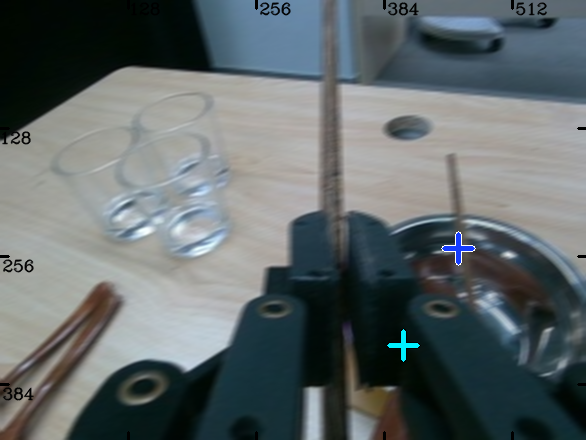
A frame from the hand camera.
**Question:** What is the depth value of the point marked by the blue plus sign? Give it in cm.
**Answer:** The camera is 23.9 centimetres from the point marked by the blue plus sign.

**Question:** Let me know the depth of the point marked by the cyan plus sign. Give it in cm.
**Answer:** Roughly 7.4 centimetres.

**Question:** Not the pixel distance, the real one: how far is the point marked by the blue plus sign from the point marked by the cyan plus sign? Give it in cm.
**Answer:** That's roughly 18.3 centimetres.

